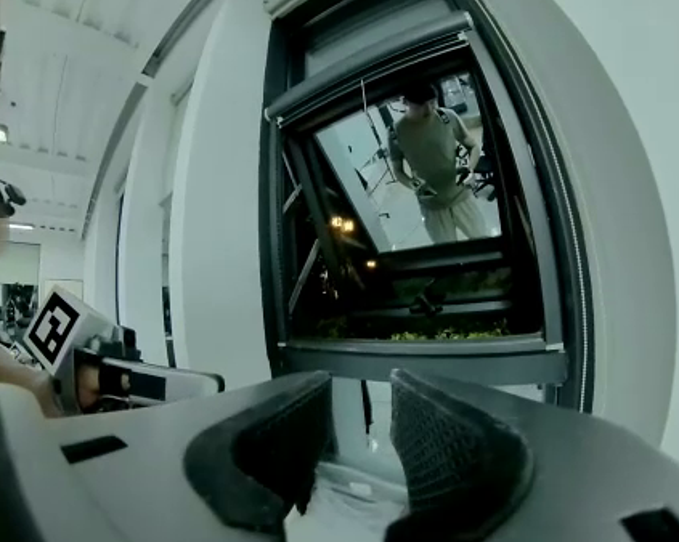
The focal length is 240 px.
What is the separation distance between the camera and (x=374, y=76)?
567 millimetres

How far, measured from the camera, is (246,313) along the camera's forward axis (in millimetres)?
663

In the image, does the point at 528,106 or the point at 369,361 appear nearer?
the point at 528,106

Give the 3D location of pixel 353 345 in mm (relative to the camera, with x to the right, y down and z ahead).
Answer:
(35, 188, 597)

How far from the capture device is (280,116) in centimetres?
76.4

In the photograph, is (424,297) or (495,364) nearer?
(495,364)

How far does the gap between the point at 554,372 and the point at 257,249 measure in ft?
2.644

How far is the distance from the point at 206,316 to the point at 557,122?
84.2 centimetres

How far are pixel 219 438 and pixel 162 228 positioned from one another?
63.69 inches

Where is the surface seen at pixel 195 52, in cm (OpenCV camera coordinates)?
(-89.0, -126.4, 100.9)

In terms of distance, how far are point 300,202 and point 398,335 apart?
639 millimetres

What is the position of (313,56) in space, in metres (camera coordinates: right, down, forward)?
(-0.161, -1.134, 1.023)

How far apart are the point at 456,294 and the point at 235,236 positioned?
30.68 inches

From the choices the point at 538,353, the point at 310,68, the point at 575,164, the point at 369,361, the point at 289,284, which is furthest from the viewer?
the point at 310,68

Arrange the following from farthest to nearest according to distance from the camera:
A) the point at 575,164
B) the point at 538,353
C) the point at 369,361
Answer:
1. the point at 369,361
2. the point at 538,353
3. the point at 575,164

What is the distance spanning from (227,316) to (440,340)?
20.78 inches

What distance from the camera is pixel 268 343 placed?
2.342 feet

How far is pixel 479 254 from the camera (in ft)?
3.096

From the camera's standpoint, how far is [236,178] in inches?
26.65

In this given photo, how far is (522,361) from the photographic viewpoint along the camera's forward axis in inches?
15.28

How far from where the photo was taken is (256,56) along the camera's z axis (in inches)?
29.50

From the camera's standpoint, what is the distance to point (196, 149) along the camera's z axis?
1.851 ft

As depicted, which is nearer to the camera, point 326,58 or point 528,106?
point 528,106
